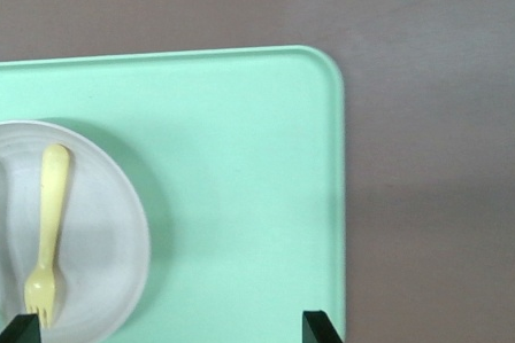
Q: On which side of the fork at (54, 166), left or right as the camera sees it, should a brace go so it doesn't tip when the gripper pushes it sideways?
A: Left.
Q: In photo terms, if a rope tied to the plate at (102, 256) is pulled rightwards, does the plate at (102, 256) move toward the centre or away from the centre?
A: Toward the centre.
Q: The fork at (54, 166) lands on which side, right or left, if the image is flipped top-to-bottom?
A: Left.
